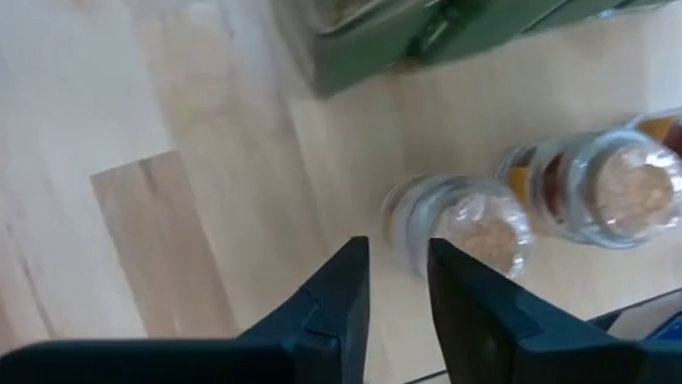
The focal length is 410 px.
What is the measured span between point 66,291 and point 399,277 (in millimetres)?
166

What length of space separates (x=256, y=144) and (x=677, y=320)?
255 millimetres

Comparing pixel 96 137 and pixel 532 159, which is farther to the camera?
pixel 96 137

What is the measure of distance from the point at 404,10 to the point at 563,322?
7.5 cm

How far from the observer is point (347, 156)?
0.555 feet

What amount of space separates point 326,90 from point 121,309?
0.154m

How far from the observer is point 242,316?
0.214 m

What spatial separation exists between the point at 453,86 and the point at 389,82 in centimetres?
2.8

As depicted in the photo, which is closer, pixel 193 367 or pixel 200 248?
pixel 193 367

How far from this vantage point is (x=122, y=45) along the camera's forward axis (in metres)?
0.205

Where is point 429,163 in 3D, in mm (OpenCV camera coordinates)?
(38, -12, 171)

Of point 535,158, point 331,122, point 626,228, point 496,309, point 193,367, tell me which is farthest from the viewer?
point 331,122

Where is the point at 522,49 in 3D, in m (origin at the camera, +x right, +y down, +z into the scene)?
(0.080, -0.062, 0.172)

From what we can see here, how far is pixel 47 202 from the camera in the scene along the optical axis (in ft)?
0.676

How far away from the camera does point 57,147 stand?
0.205 metres

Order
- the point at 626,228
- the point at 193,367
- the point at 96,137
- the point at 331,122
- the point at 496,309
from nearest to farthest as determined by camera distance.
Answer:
the point at 193,367 → the point at 496,309 → the point at 626,228 → the point at 331,122 → the point at 96,137

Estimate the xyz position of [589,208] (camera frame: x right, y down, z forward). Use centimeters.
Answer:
(7.4, 0.5, 11.8)

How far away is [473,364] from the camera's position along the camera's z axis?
0.237 feet

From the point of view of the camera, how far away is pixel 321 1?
87mm

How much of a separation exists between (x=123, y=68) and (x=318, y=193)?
0.122 meters

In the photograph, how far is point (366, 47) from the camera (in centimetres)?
11.5

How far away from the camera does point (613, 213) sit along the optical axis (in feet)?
0.376
